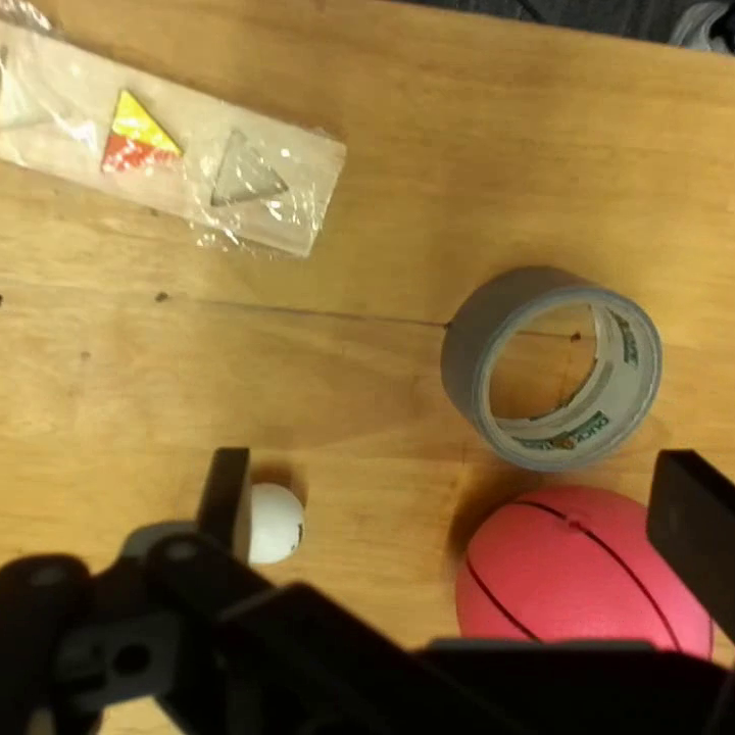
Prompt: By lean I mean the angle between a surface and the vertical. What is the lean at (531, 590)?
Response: 25°

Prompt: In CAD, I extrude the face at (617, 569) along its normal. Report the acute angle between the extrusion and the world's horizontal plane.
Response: 35°

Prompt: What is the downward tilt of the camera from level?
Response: 69°

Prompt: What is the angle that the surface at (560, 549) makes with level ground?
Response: 70°

